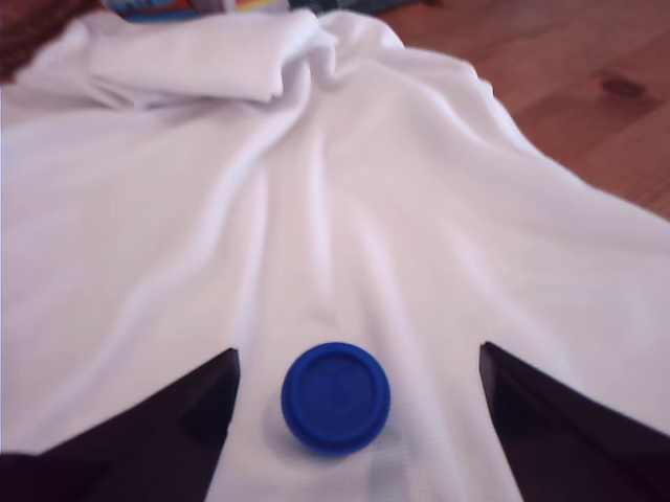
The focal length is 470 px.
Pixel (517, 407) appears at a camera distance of 11 centimeters.
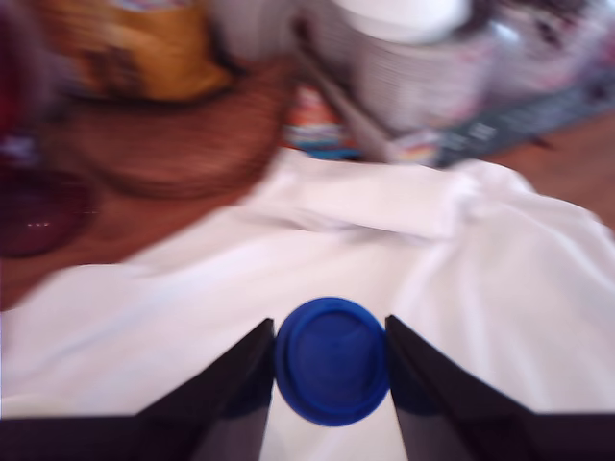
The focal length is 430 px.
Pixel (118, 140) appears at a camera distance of 40 centimeters.
